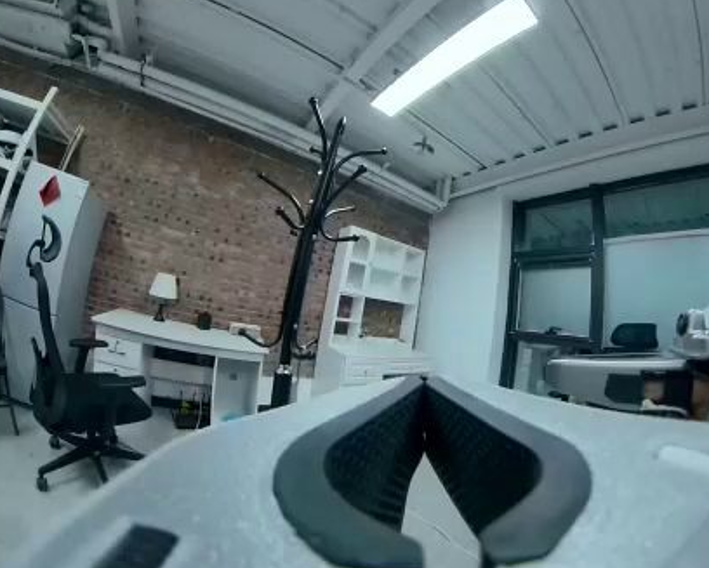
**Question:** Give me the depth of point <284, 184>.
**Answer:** 99.7 inches

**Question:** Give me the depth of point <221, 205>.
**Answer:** 90.3 inches

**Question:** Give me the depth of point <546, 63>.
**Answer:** 41.8 inches

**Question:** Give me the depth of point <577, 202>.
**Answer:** 78.8 inches

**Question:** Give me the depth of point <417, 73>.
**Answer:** 48.3 inches

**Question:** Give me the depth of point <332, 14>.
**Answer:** 47.9 inches

